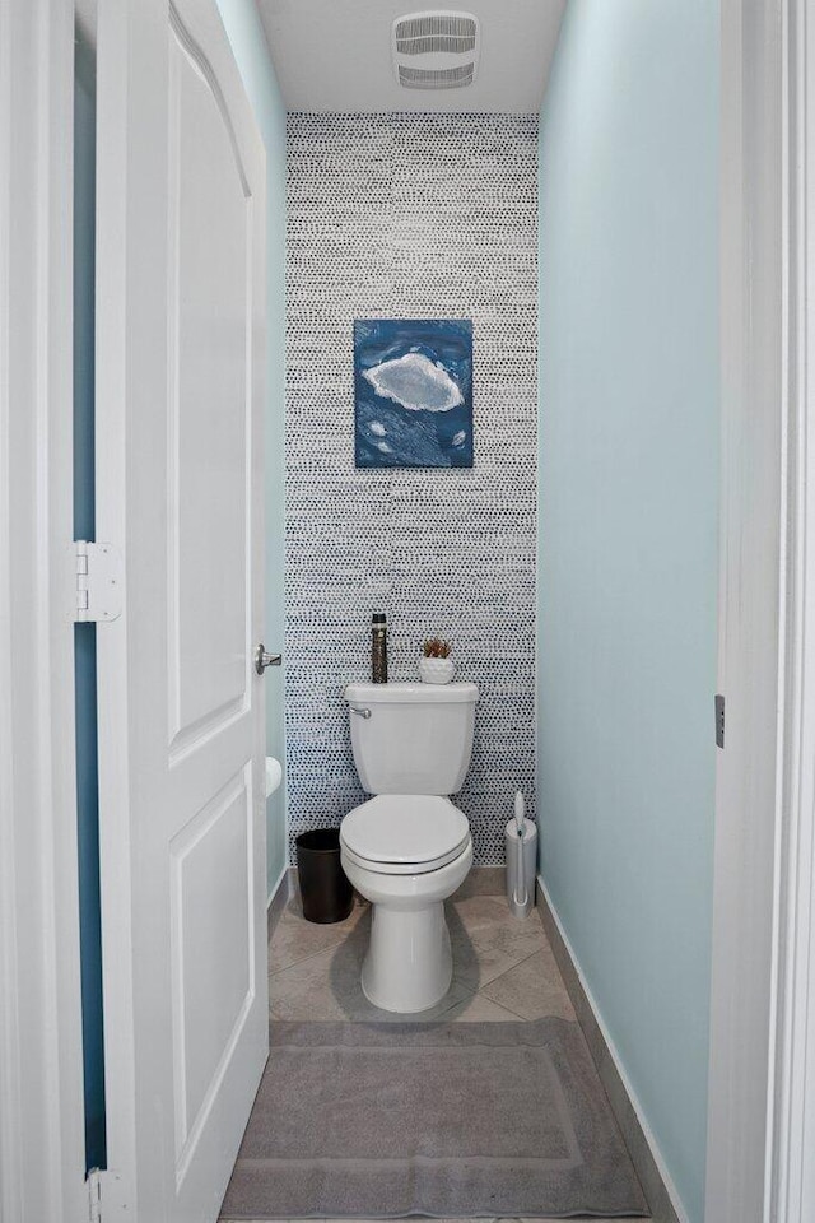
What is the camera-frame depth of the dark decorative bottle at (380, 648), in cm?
257.2
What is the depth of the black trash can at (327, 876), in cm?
242.4
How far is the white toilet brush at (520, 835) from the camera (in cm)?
249.6
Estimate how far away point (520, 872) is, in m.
2.492
